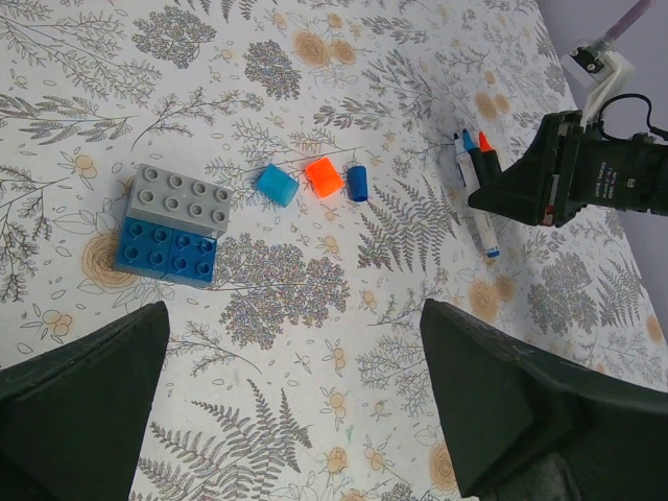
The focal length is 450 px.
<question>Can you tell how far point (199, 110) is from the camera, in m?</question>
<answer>0.357 m.</answer>
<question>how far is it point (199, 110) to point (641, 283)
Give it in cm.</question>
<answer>67.9 cm.</answer>
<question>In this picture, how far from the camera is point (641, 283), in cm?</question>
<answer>69.7 cm.</answer>
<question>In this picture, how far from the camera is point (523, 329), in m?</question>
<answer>0.512 m.</answer>
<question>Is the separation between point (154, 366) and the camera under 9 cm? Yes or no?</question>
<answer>No.</answer>
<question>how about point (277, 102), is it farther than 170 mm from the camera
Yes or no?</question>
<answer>Yes.</answer>
